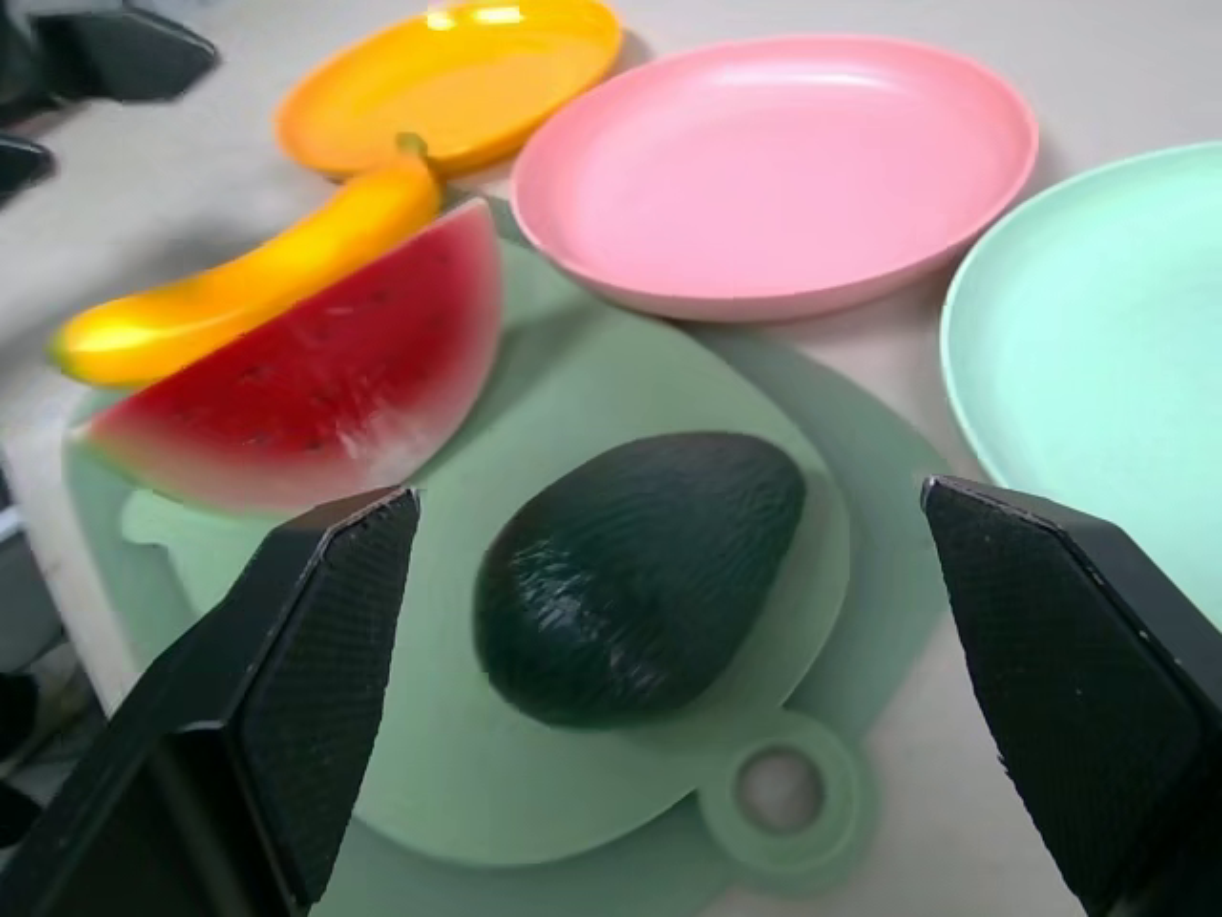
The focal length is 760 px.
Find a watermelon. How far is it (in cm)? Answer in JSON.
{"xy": [329, 402], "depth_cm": 23.0}
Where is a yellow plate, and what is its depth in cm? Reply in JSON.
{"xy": [468, 75], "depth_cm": 45.6}
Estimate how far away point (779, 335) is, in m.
0.255
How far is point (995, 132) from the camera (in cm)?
28.8
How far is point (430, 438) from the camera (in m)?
0.251
